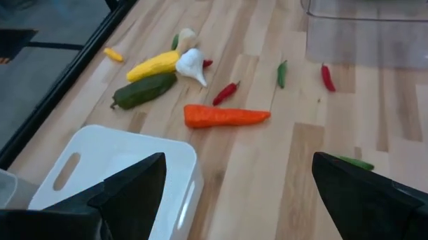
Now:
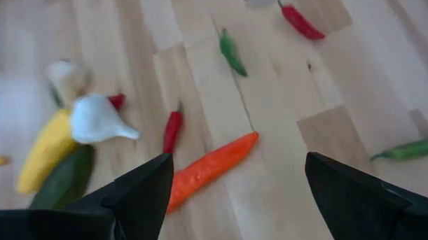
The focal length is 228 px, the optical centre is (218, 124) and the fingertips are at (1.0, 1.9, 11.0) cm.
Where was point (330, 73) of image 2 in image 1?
[328, 109]
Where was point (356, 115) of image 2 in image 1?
[328, 134]
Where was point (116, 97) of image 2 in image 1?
[208, 61]
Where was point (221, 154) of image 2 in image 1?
[245, 113]
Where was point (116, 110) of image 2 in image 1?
[203, 67]
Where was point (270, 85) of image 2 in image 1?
[292, 99]
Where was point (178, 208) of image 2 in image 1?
[205, 128]
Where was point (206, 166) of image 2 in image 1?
[234, 114]
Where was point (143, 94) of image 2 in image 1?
[220, 69]
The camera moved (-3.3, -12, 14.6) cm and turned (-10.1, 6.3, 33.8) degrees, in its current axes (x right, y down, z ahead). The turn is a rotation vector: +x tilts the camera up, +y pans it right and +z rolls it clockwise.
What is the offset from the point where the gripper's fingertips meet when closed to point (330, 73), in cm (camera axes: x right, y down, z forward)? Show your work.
Same point in image 1: (328, 109)
Lens distortion: small
Corrected for the turn = (328, 109) rotated by (10.1, -6.3, -33.8) degrees = (266, 19)
Parallax in x = 266 − 330 = -64 px
Pixels from centre = 266 − 218 = 48 px
Depth = (focal length × move right − pixels from centre × move ahead) / parallax = (228 × (-3.3) − 48 × 14.6) / (-64) = (-752.4 − 700.8) / (-64) = -1453.2 / (-64) = 22.7 cm
Right of the camera ≈ 11.3 cm
Down from the camera ≈ -5.2 cm
From the fingertips = (right, down, depth) − fingertips = (11.3, -5.2, 22.7) − (1.0, 1.9, 11.0) = (10.3, -7.1, 11.7) cm
Would closing now pinch that exact spot? no
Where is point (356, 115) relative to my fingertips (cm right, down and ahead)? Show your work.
Same point in image 1: (328, 134)
Lens distortion: small
Corrected for the turn = (328, 134) rotated by (10.1, -6.3, -33.8) degrees = (279, 41)
Parallax in x = 279 − 356 = -77 px
Pixels from centre = 279 − 218 = 61 px
Depth = (focal length × move right − pixels from centre × move ahead) / parallax = (228 × (-3.3) − 61 × 14.6) / (-77) = (-752.4 − 890.6) / (-77) = -1643 / (-77) = 21.3 cm
Right of the camera = (x − centre x) × depth / focal length = (356 − 218) × 21.3 / 228 = 12.9 cm
Down from the camera = (y − centre y) × depth / focal length = (115 − 124) × 21.3 / 228 = -0.8 cm
From the fingertips = (right, down, depth) − fingertips = (12.9, -0.8, 21.3) − (1.0, 1.9, 11.0) = (11.9, -2.7, 10.3) cm
Would closing now pinch that exact spot? no
